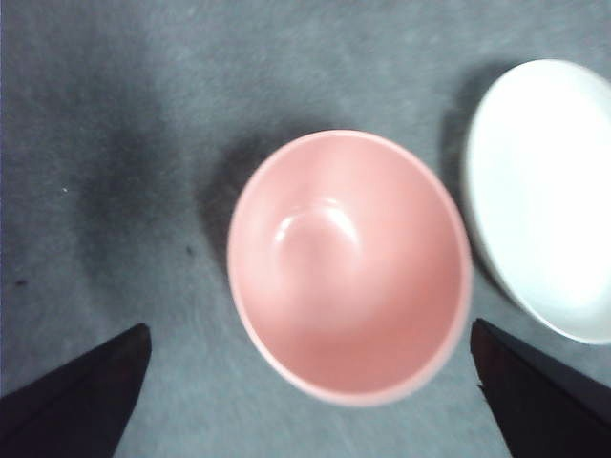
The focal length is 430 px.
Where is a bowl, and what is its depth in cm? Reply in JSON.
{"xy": [348, 266], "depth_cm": 24.7}
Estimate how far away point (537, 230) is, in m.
0.304
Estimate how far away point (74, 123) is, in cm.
21.2
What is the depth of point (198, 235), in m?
0.225
